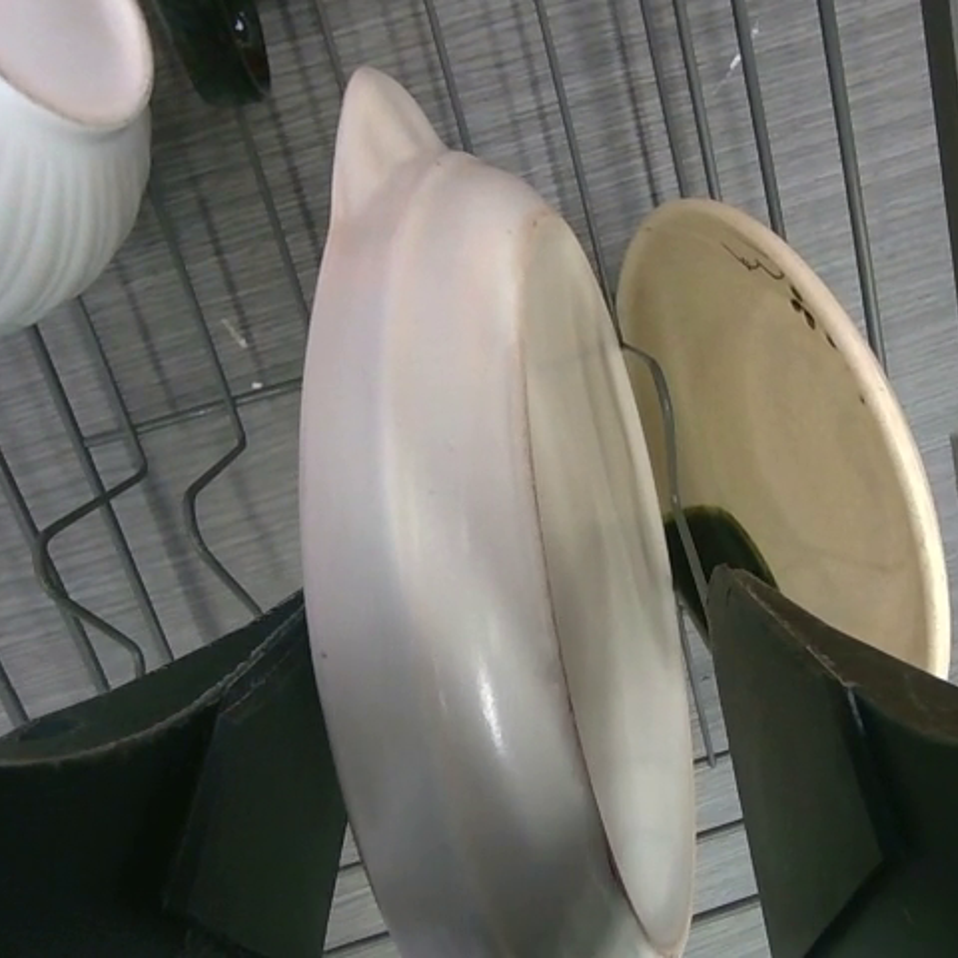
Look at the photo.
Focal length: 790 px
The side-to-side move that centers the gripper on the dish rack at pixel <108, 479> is 14.5 centimetres left.
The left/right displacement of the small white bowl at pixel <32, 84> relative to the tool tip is 9.3 centimetres left.
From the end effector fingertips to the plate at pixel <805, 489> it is 7.8 centimetres.
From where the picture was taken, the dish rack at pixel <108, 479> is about 25.6 centimetres away.
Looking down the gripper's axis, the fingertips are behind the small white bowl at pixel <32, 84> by 6.6 centimetres.
